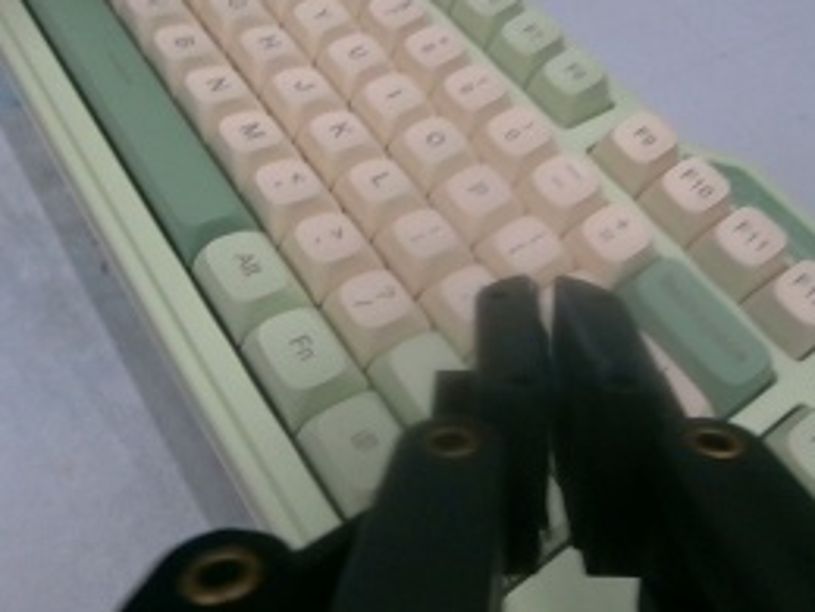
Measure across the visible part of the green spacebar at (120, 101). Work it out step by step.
Physical size ≈ 1.7 cm
Edge pixels: (96, 118), (156, 78)
Size in pixels = √((156 − 96)² + (118 − 78)²) = 72 px
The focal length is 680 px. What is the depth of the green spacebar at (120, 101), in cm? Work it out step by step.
Distance = focal length × physical size / size in pixels = 680 × 1.7 / 72 = 16.1 cm
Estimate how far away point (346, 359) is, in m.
0.136
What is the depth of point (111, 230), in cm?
15.3
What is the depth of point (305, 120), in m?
0.172
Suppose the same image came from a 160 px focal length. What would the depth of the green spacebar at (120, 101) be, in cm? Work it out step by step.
Distance = focal length × physical size / size in pixels = 160 × 1.7 / 72 = 3.8 cm
